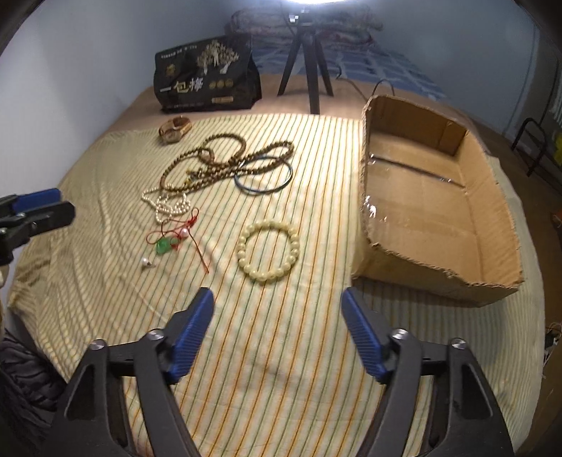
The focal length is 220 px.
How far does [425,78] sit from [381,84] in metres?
0.422

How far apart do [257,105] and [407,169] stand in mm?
293

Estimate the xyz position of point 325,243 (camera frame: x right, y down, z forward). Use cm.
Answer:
(4.0, 1.4, 19.9)

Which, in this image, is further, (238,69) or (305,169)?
(238,69)

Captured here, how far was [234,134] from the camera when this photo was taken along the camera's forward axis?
0.985 feet

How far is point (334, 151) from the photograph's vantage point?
0.888ft

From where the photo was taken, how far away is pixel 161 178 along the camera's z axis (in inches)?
10.19

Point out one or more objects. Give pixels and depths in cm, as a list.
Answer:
- cardboard box (443,274): 11.0 cm
- bed (136,116): 42.3 cm
- striped cloth (282,334): 15.6 cm

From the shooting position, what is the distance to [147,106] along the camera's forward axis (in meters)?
0.447

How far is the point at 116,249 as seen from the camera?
0.689 feet

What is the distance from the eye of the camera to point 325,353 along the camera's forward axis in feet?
0.477

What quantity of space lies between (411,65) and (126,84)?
4.040 ft

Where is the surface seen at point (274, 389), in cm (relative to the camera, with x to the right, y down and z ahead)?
(-0.4, 12.1, 13.4)

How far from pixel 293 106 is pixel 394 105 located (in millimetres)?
188

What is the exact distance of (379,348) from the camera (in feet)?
0.208

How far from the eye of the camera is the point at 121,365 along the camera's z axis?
5.2 centimetres

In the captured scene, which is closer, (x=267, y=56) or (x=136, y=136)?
(x=136, y=136)
